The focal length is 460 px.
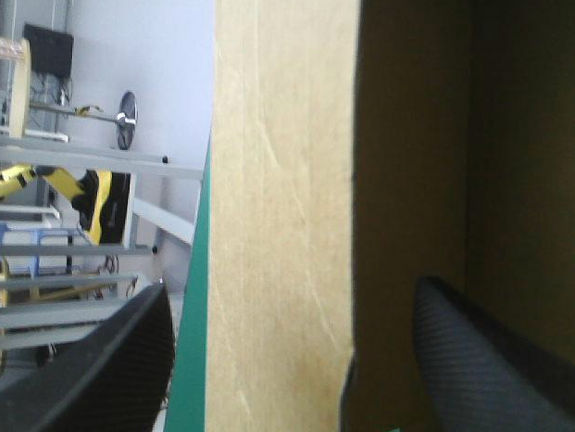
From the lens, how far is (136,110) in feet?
11.179

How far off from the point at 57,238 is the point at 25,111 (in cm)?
135.9

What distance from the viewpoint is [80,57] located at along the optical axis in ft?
16.263

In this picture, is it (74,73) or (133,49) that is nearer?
(133,49)

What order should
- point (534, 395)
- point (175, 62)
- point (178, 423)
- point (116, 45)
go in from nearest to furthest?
1. point (534, 395)
2. point (178, 423)
3. point (175, 62)
4. point (116, 45)

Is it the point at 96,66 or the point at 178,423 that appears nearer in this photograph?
the point at 178,423

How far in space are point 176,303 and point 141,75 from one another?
1.731m

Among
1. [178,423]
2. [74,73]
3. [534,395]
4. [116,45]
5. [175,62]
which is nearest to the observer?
[534,395]

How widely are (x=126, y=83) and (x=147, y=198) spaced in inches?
40.87

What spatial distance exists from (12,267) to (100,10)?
2.516m

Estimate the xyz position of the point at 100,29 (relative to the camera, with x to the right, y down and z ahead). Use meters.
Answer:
(-1.795, -1.796, 4.355)

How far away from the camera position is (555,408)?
65mm

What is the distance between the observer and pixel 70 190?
12.978 feet

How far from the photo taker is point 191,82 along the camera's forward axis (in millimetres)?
2670

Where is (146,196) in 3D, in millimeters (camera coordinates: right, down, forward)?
(-1009, -138, 3288)

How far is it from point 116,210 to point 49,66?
2.230m

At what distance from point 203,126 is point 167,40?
0.891 metres

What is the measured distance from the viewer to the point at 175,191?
9.467 feet

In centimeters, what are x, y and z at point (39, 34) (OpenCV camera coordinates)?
(-252.4, -184.7, 462.3)

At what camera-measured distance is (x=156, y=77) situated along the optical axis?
10.220 ft

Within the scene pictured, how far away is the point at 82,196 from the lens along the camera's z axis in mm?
3968

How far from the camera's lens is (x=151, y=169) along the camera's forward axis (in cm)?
213.8

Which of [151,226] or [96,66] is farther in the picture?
[96,66]
